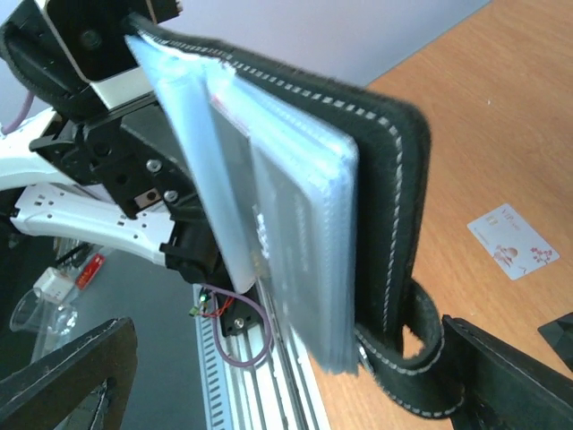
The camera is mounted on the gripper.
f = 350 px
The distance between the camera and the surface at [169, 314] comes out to 625 mm.
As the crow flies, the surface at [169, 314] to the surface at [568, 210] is 601 mm.
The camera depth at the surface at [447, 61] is 603 mm.
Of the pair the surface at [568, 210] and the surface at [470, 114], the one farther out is the surface at [470, 114].
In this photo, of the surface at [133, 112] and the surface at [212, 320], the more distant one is the surface at [212, 320].
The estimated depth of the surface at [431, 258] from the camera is 441 mm.
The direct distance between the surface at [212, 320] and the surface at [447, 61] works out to 585 mm.
